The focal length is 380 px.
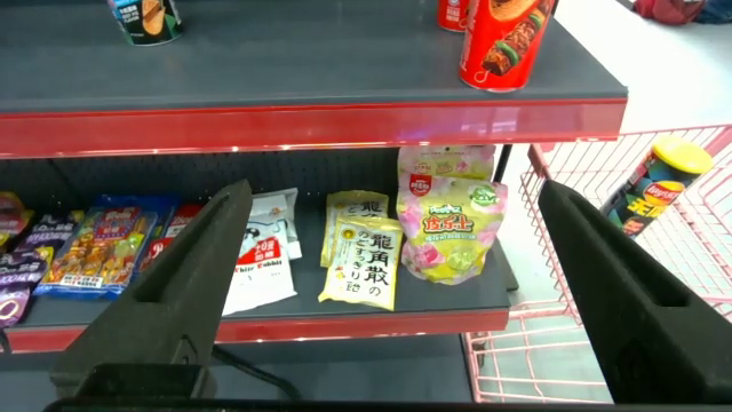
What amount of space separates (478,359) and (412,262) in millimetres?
509

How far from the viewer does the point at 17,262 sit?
0.717 m

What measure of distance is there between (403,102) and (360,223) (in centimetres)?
43.1

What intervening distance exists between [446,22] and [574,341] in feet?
3.429

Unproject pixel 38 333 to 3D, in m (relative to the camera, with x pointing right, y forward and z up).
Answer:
(-0.556, 0.637, -0.216)

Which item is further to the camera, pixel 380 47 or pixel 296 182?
pixel 296 182

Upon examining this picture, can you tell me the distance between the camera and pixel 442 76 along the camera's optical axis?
0.359 meters

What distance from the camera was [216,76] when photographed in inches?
14.56

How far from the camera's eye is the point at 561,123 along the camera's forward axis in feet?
1.131

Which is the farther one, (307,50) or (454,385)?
(454,385)

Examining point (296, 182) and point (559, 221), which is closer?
point (559, 221)

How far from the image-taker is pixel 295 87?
0.347m

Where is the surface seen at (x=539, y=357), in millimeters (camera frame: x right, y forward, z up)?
(506, 1076, -435)

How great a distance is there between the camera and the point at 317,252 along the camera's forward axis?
28.63 inches

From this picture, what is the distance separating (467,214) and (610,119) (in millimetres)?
272

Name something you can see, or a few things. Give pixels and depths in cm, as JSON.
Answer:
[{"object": "dark chip can", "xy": [658, 183], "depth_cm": 49.0}]

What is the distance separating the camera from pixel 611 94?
33.8 centimetres

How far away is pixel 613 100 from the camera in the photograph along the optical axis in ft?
1.113
